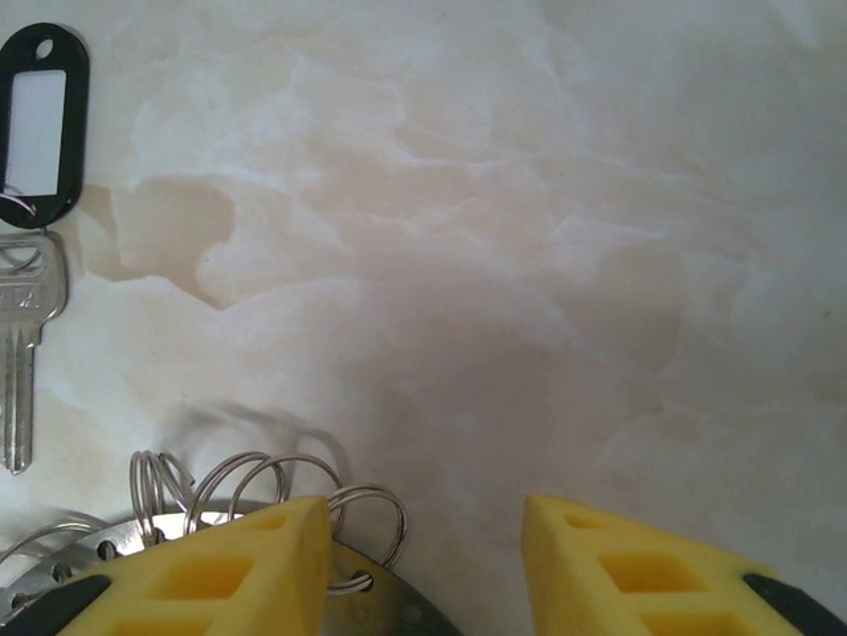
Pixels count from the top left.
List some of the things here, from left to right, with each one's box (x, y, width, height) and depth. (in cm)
1. black key tag: [0, 23, 90, 206]; 11.9 cm
2. silver key: [0, 233, 67, 241]; 11.8 cm
3. round metal plate: [0, 513, 461, 123]; 10.5 cm
4. metal key ring: [0, 518, 109, 46]; 11.4 cm
5. metal key ring: [130, 450, 63, 97]; 11.3 cm
6. metal key ring: [184, 452, 103, 82]; 11.1 cm
7. metal key ring: [228, 453, 116, 84]; 11.0 cm
8. metal key ring: [328, 484, 80, 112]; 10.8 cm

